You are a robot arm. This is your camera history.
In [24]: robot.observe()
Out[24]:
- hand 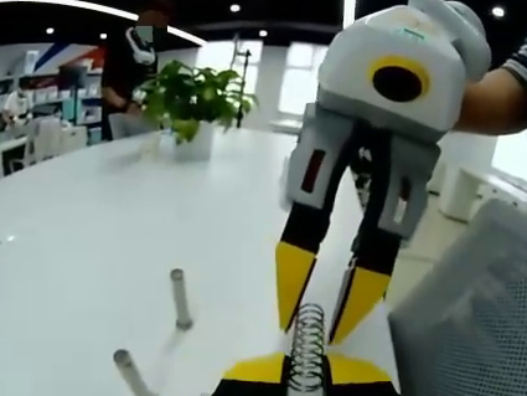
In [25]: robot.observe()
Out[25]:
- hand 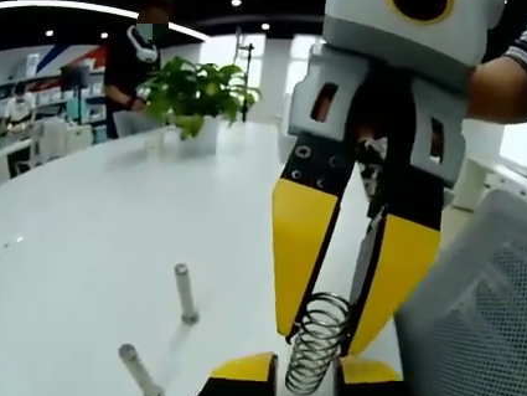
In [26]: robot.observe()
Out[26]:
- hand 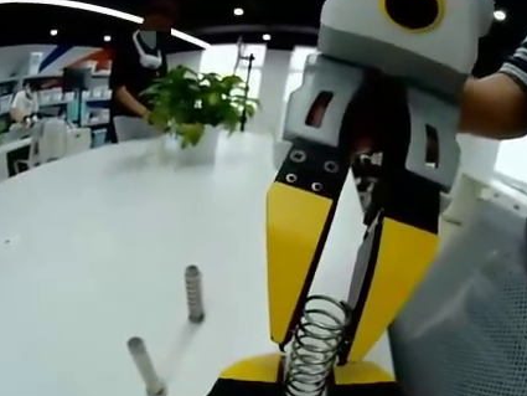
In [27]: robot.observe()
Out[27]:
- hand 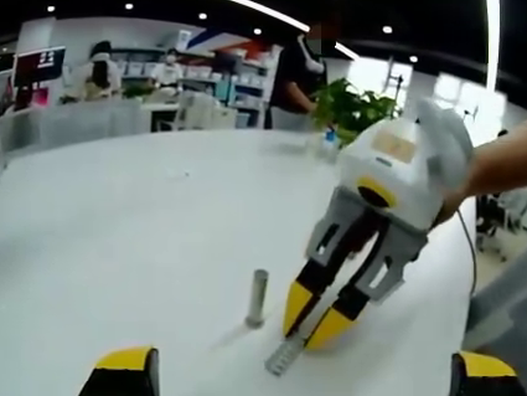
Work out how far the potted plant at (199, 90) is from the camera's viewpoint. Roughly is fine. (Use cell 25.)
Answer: 30 in
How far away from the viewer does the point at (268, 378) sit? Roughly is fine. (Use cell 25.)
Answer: 3 in
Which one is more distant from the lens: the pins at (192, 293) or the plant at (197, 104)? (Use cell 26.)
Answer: the plant
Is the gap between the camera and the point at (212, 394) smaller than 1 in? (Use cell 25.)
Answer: no
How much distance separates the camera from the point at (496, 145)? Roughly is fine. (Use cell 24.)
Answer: 102 in
